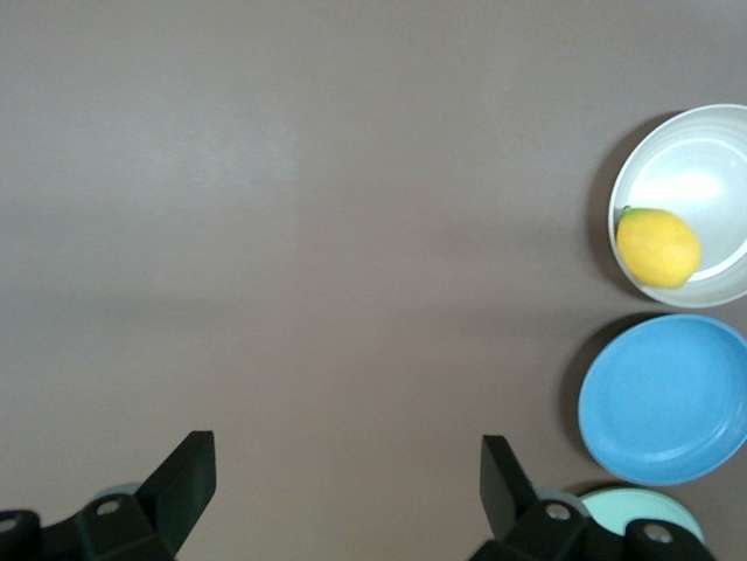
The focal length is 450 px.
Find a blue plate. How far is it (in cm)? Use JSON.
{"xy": [671, 397], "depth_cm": 49.9}
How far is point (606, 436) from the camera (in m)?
0.502
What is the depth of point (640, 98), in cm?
44.8
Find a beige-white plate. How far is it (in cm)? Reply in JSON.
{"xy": [689, 174], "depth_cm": 45.7}
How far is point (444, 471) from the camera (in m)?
0.524
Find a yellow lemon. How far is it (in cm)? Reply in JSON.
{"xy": [657, 246], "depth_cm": 42.3}
